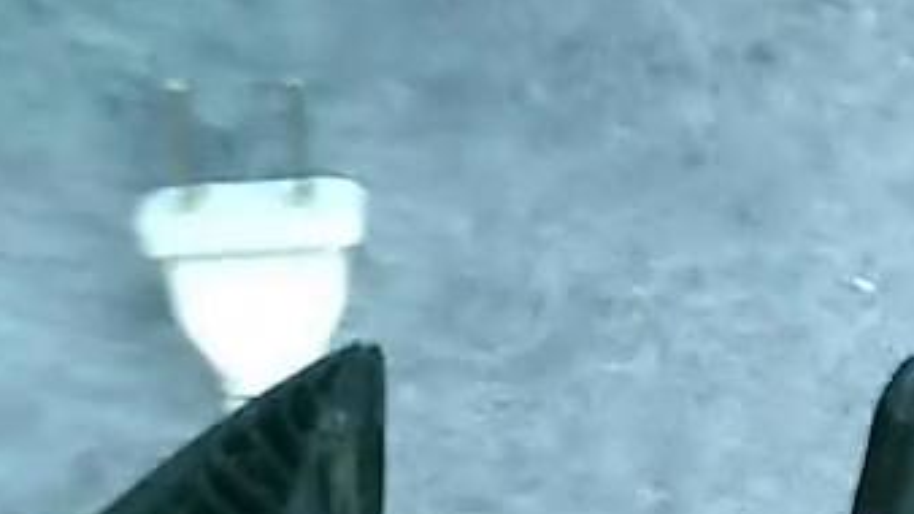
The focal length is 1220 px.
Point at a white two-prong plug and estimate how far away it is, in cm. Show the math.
Position in the image: (252, 252)
Endpoints: (162, 271), (323, 176)
Apparent size = √((323 − 162)² + (271 − 176)²) = 187 px
Real size ≈ 2.1 cm
Distance from the camera = focal length × real size / apparent size = 1220 × 2.1 / 187 = 13.7 cm
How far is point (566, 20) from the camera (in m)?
0.14
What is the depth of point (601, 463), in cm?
15.7
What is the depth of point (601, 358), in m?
0.15
